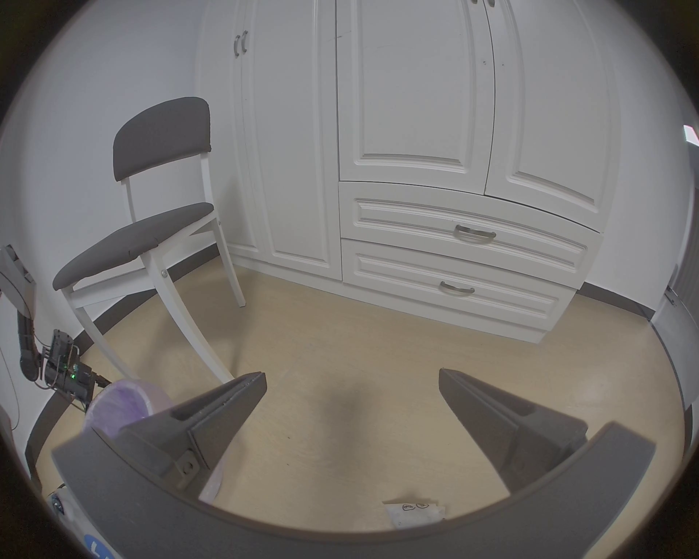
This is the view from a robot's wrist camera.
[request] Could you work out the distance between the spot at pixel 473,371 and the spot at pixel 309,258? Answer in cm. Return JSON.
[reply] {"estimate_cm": 69.5}
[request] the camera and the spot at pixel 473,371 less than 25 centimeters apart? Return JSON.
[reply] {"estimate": false}
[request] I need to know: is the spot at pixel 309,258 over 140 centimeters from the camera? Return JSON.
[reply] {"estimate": false}
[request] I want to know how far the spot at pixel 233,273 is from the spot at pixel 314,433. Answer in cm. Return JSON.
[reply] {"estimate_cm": 60.1}
